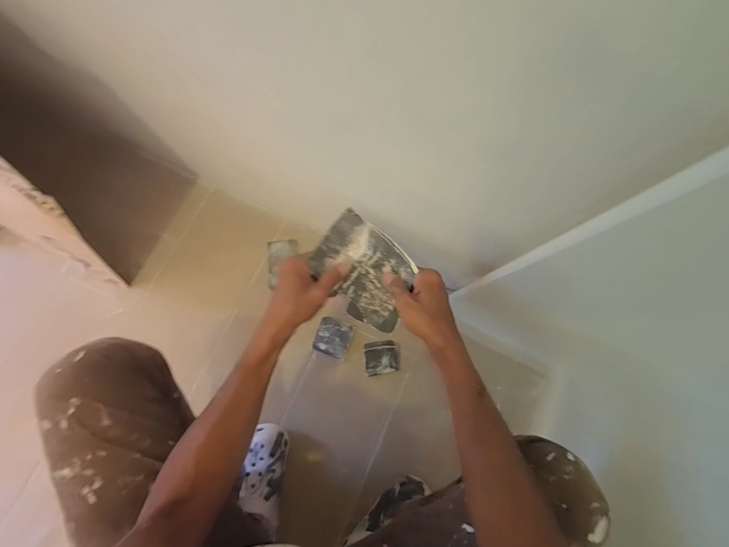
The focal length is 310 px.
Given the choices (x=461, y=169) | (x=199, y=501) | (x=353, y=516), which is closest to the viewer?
(x=199, y=501)

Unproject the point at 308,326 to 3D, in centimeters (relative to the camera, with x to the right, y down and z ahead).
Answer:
(-12.4, 11.8, 68.2)

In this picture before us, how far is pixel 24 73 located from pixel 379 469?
1.02 m

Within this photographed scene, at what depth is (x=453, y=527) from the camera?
14.35 inches

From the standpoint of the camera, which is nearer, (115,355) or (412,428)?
(115,355)

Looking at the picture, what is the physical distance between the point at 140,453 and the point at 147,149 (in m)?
0.75

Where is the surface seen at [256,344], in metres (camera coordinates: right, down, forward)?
(-0.134, 0.088, 0.382)

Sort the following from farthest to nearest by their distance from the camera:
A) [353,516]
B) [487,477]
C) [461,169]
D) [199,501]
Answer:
1. [461,169]
2. [353,516]
3. [199,501]
4. [487,477]

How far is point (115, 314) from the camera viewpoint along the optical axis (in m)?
0.72

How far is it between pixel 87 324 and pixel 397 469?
0.76 m

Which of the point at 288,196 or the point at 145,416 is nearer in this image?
the point at 145,416

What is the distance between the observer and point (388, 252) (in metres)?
0.45

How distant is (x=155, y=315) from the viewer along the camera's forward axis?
721 millimetres

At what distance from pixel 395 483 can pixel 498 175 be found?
2.233 feet

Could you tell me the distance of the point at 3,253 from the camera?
75.0 centimetres

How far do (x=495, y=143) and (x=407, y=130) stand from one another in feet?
0.65

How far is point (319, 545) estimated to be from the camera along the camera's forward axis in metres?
0.57

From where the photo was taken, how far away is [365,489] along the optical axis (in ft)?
2.02

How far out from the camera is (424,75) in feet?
2.22

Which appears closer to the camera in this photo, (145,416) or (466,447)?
(466,447)

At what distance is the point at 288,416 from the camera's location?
2.133 feet

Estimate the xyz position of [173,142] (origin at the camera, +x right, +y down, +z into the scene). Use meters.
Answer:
(-0.494, -0.338, 0.796)

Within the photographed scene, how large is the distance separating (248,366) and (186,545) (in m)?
0.19
